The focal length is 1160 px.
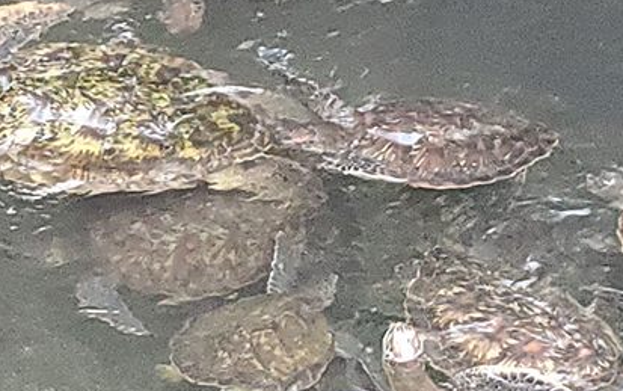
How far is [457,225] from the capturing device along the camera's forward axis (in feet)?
12.3

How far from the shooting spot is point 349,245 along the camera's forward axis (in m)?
3.69

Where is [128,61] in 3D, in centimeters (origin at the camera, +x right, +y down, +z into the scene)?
(-61, -45, 383)

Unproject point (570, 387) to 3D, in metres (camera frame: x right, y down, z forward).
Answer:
(0.70, 0.52, 3.16)

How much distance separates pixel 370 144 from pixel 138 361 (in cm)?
103

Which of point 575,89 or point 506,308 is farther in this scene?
point 575,89

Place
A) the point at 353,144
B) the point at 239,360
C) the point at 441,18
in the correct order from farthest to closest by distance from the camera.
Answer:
the point at 441,18 > the point at 353,144 > the point at 239,360

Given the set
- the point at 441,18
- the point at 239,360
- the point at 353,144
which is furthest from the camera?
the point at 441,18

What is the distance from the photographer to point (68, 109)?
11.9ft

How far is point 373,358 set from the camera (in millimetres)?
3368

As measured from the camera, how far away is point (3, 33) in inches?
158

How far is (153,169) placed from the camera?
358cm

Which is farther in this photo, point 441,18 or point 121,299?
point 441,18

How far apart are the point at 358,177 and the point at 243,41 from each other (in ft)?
2.63

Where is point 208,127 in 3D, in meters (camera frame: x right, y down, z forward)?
(-0.33, -0.22, 3.66)

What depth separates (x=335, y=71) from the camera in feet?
13.9

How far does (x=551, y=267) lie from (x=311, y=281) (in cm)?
77

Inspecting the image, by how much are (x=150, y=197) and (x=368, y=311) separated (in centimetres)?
79

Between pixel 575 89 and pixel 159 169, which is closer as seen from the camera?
pixel 159 169

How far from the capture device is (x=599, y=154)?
4.05 metres

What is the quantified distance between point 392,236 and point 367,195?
175 millimetres

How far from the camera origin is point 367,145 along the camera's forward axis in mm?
3711

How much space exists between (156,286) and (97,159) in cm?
47
